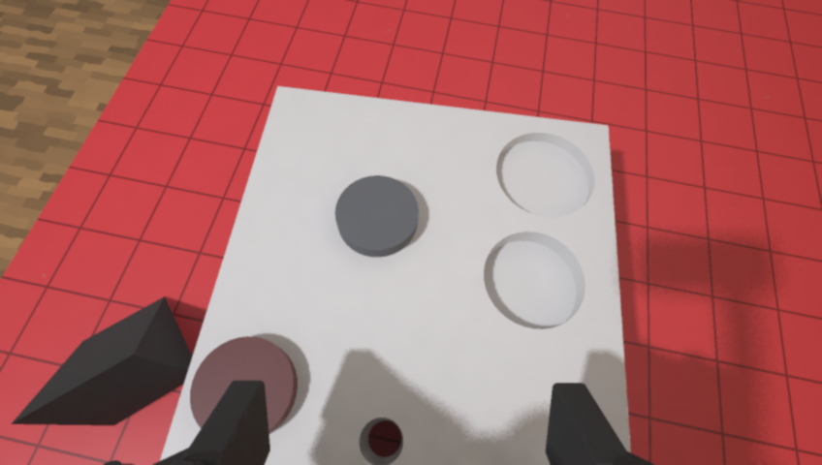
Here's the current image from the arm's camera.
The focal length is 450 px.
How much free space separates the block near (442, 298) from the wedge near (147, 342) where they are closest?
0.019 meters
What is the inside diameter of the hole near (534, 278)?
0.043 meters
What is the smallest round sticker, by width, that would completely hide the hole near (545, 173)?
0.046 meters
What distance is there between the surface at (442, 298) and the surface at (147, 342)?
0.123 meters
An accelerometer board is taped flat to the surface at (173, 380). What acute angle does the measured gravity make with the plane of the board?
0 deg
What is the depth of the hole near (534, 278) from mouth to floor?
0.011 meters
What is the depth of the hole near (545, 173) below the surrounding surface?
0.007 meters
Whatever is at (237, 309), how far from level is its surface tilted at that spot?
0 deg
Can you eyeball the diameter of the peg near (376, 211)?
0.036 meters
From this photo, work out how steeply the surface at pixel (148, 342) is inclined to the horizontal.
90 deg
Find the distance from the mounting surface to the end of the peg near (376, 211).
0.008 meters
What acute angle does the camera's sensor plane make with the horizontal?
24 deg
